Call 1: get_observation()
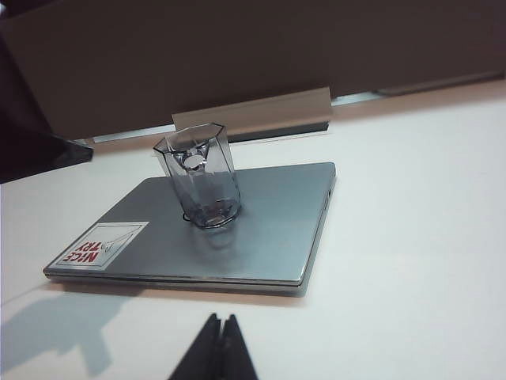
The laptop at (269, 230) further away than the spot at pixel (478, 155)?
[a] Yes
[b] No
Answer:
[b]
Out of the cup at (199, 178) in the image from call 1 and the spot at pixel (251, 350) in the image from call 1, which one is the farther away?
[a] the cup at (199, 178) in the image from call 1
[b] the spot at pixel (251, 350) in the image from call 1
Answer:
[a]
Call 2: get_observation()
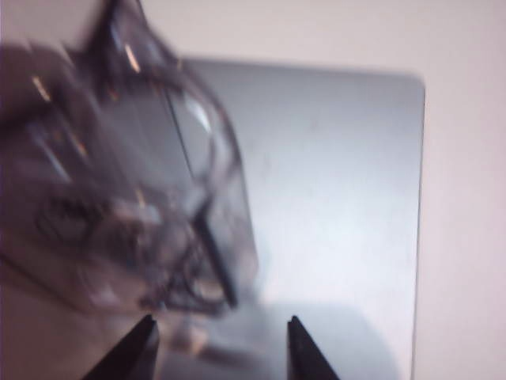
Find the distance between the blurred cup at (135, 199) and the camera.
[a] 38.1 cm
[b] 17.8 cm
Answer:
[b]
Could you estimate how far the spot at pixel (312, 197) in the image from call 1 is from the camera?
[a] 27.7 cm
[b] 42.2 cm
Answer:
[b]
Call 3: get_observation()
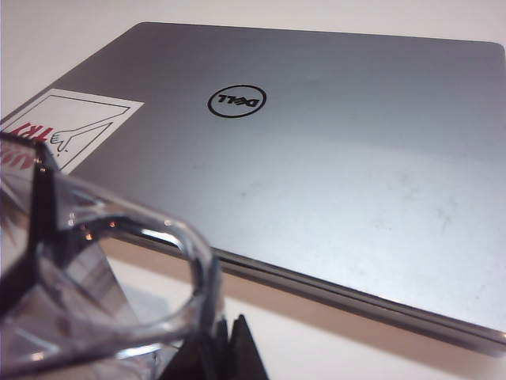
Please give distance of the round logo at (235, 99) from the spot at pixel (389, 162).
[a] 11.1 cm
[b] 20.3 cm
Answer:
[a]
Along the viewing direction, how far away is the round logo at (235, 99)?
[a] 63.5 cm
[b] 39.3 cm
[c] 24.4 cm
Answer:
[c]
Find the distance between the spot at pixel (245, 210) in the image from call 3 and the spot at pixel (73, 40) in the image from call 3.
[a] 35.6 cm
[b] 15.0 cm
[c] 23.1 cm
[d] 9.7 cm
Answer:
[a]
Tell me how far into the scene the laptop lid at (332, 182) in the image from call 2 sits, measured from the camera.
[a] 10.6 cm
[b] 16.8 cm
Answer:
[b]
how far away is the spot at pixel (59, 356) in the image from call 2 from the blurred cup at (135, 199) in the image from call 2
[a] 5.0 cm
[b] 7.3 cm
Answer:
[b]
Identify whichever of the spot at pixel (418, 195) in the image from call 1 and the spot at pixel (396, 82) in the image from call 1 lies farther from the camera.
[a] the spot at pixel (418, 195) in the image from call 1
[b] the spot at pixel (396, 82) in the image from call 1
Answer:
[b]
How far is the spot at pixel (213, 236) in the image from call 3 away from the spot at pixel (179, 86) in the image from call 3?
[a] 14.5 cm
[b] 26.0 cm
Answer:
[a]
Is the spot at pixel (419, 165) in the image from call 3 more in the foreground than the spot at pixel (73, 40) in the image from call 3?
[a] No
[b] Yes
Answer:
[b]
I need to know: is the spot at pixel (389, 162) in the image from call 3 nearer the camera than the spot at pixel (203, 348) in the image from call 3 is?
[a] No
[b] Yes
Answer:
[a]
